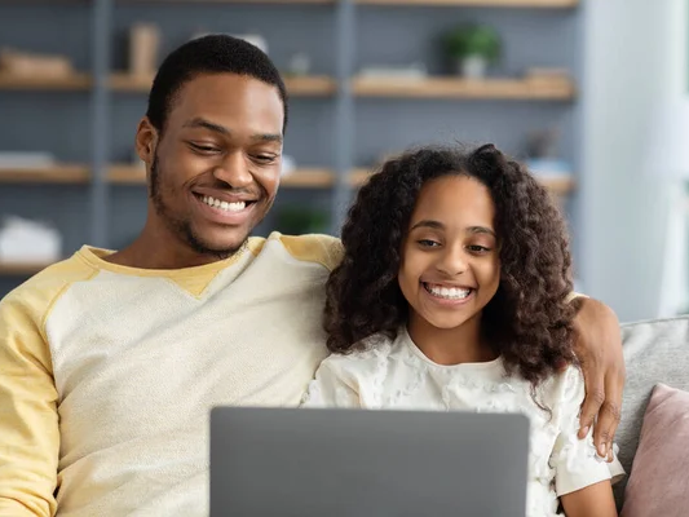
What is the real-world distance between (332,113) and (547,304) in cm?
371

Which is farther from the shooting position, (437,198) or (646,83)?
(646,83)

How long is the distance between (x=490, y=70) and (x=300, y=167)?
3.32 ft

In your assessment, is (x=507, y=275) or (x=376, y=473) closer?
(x=376, y=473)

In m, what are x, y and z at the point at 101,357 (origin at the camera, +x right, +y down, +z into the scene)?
(-0.36, 0.14, 1.68)

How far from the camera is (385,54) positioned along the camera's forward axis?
5405 mm

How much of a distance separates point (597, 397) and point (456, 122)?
381 centimetres

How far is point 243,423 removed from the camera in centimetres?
118

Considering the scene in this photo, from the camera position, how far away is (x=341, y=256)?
6.32 ft

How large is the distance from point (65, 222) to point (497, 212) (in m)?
3.95

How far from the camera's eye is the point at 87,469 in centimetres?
164

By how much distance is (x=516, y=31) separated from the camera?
540cm

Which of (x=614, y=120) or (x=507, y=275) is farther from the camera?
(x=614, y=120)

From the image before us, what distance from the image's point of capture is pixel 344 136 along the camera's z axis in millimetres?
5145

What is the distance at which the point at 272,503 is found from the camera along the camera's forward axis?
46.5 inches

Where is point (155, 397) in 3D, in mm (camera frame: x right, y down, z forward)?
(-273, 201, 1660)

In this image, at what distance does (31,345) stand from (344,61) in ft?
11.9

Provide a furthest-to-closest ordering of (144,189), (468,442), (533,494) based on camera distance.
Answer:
(144,189)
(533,494)
(468,442)

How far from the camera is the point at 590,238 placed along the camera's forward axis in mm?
5360

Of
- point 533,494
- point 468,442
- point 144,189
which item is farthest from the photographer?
point 144,189

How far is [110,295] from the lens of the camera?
175 centimetres

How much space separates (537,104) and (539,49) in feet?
0.84

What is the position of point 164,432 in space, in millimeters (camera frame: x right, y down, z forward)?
(-257, 249, 1643)
